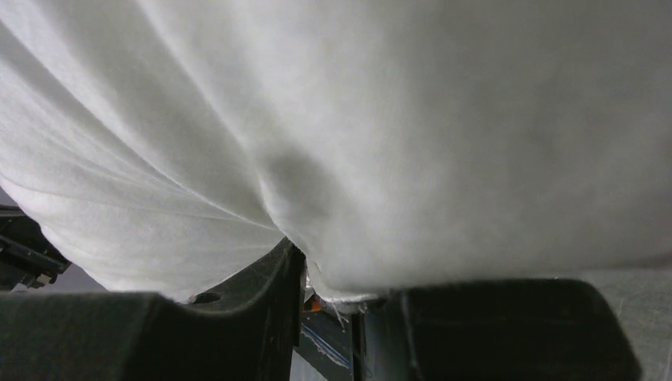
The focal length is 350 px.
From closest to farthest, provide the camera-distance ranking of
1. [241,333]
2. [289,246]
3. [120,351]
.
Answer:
[120,351] → [241,333] → [289,246]

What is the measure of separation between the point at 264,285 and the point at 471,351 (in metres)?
0.056

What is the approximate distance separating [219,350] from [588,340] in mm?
45

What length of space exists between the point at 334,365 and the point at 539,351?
18.10 inches

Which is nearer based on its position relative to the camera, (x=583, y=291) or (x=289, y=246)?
(x=583, y=291)

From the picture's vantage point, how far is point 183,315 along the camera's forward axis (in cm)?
4.0

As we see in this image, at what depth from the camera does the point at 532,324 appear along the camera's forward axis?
0.101 feet

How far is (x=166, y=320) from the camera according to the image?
3.6cm

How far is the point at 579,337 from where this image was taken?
0.030 meters

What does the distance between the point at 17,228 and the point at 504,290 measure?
43.9 centimetres

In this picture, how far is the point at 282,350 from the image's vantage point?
83mm

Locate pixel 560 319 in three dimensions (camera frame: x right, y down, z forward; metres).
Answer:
(0.020, 0.012, 0.031)

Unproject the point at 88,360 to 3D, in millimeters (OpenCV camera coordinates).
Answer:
(-21, 15, 30)

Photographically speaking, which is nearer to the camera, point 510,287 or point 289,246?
point 510,287

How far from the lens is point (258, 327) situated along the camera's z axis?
61 millimetres

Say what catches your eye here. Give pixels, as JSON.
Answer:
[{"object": "white pillow", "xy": [396, 118]}]

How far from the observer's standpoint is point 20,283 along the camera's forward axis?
327 mm

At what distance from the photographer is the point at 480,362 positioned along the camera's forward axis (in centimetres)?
2.9
